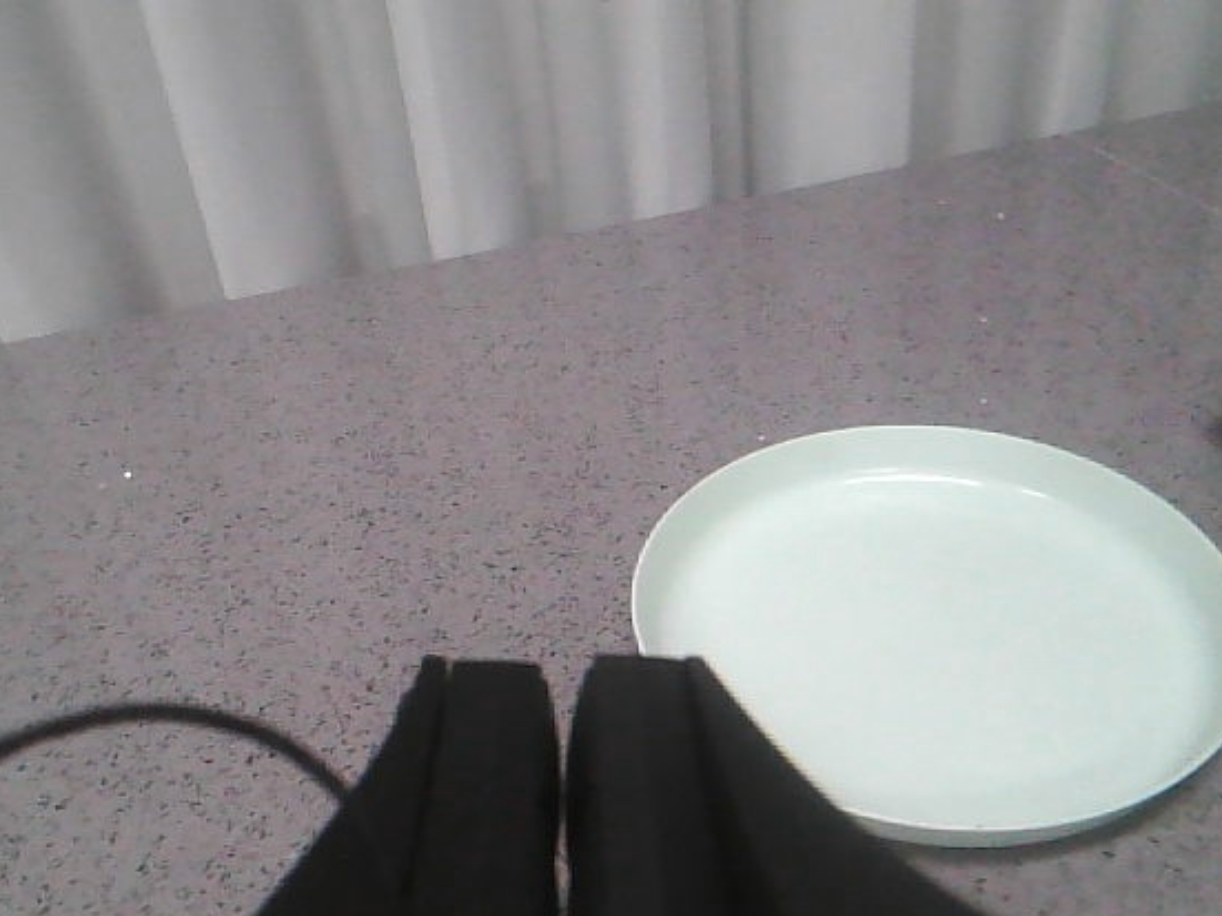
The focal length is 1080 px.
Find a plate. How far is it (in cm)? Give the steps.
Position in the image: (988, 642)
Edges: (748, 454), (1170, 786)
Span in the image = sqrt((1170 - 748)^2 + (786 - 454)^2) = 537 px
Physical span: about 17.9 cm
Distance from the camera = focal length * physical span / span in the image = 1080 * 17.9 / 537 = 36.0 cm
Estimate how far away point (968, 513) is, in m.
0.397
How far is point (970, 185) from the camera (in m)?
0.648
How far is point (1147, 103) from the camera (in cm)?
72.8
